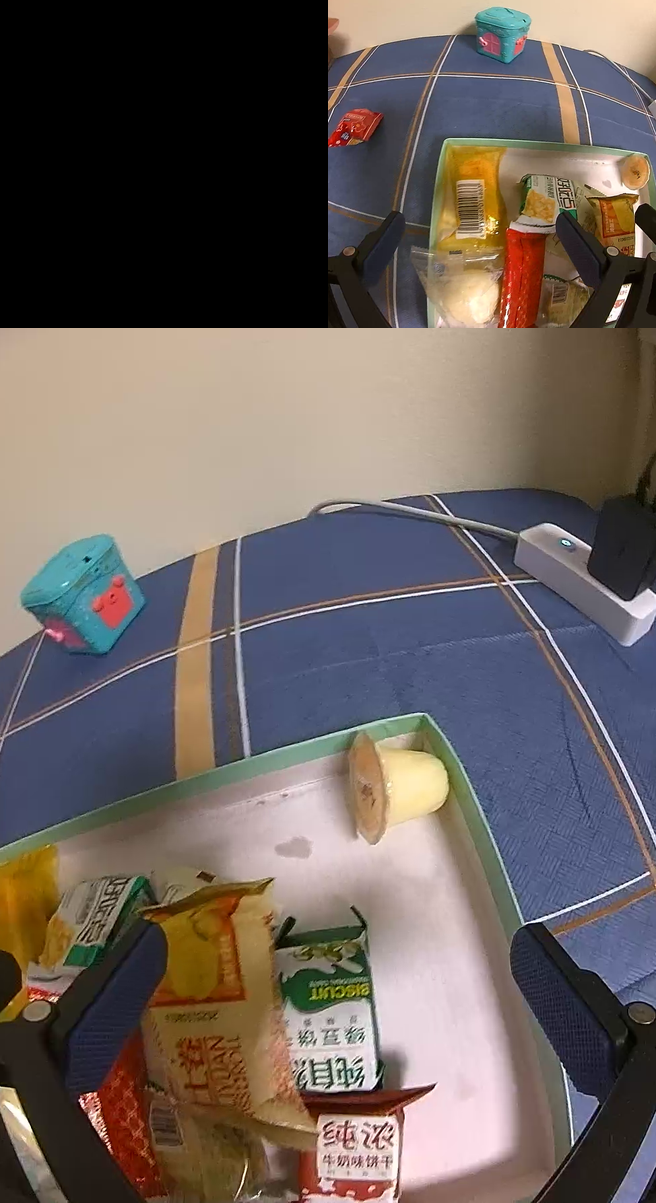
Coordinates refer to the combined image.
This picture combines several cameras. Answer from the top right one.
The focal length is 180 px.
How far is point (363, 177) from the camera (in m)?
0.200
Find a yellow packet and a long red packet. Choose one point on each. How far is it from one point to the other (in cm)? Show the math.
Yellow packet: at (474, 189), depth ~ 14.7 cm
Long red packet: at (524, 268), depth ~ 13.5 cm
Offset in the image plane ~ 8.3 cm
Depth offset = 14.7 - 13.5 = 1.2 cm
Straight-line distance = sqrt(offset in the image plane**2 + depth offset**2) = sqrt(8.3**2 + 1.2**2) = 8.4 cm
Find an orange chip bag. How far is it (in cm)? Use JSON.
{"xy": [614, 218], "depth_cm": 12.3}
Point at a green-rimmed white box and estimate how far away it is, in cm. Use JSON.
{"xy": [538, 144], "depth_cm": 18.8}
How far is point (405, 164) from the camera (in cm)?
20.7
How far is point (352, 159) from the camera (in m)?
0.210
